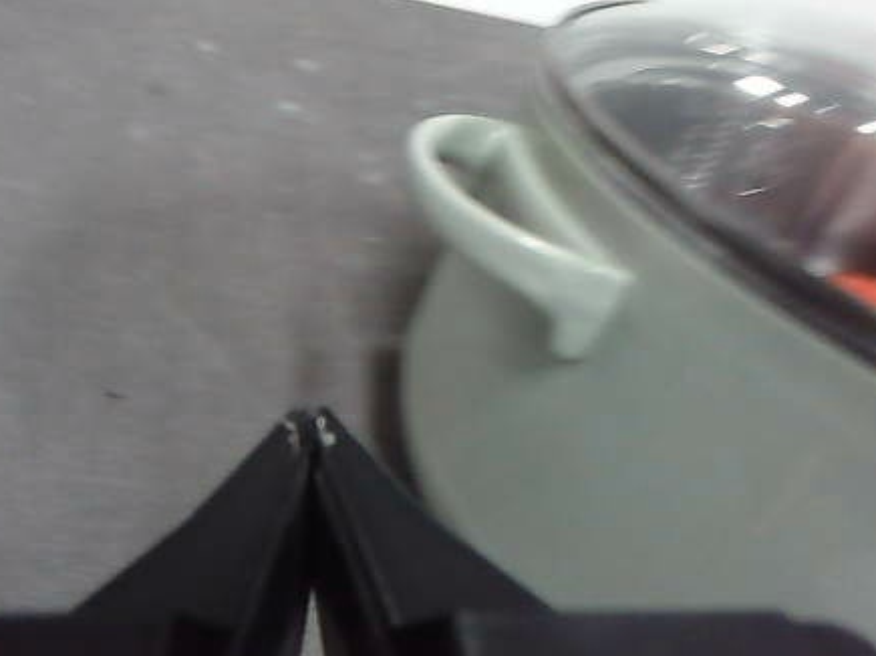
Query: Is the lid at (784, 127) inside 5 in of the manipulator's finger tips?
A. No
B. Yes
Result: A
